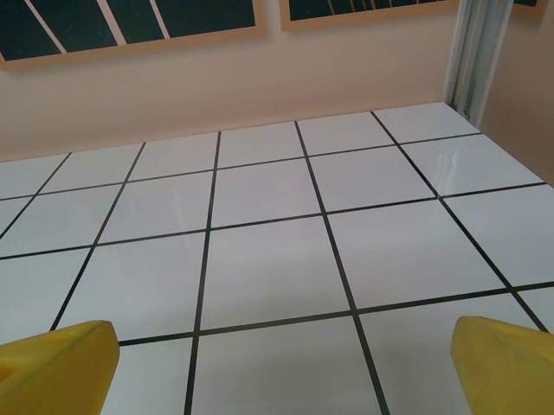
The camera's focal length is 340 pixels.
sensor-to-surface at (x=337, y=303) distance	8.7 in
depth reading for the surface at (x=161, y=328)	8.7 in
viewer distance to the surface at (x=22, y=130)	18.3 in
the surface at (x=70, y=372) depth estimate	2.9 in
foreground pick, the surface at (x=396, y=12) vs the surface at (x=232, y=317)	The surface at (x=232, y=317)
